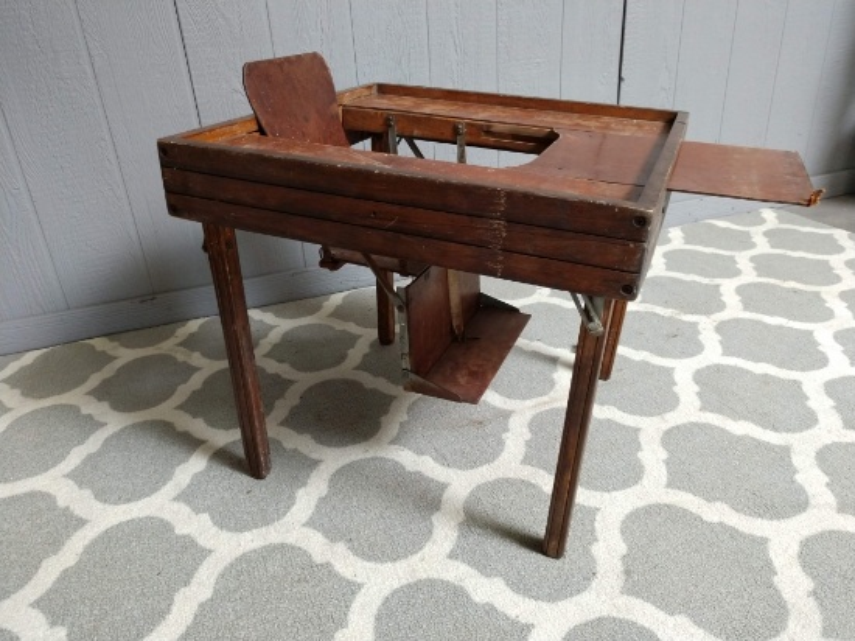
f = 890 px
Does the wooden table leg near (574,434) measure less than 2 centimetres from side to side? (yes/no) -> No
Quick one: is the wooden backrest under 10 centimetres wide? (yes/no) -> No
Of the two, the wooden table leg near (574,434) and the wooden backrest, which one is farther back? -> wooden backrest
